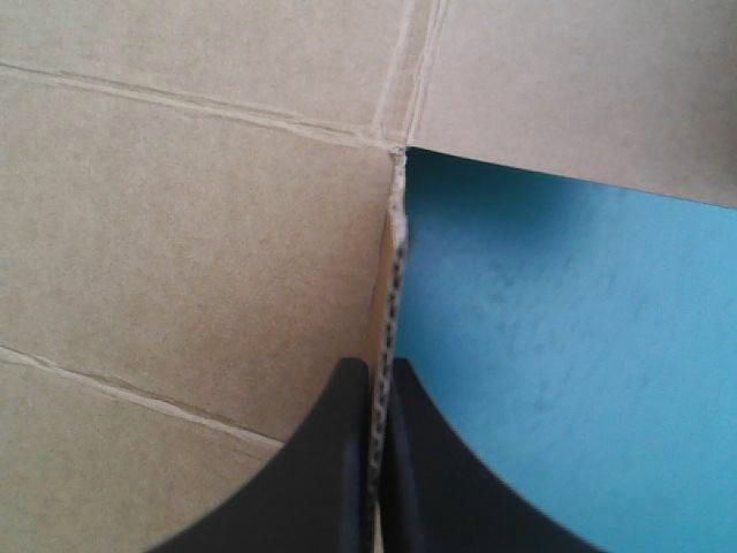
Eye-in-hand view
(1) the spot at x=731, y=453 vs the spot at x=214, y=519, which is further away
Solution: spot at x=731, y=453
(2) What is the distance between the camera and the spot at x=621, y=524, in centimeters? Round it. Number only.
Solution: 23
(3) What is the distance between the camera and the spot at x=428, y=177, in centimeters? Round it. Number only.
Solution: 24
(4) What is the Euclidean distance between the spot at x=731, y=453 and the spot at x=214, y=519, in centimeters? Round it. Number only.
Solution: 24
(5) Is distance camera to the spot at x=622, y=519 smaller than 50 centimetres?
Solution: Yep
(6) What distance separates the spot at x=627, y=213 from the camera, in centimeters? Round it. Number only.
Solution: 24
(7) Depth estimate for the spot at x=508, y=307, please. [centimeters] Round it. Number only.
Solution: 24
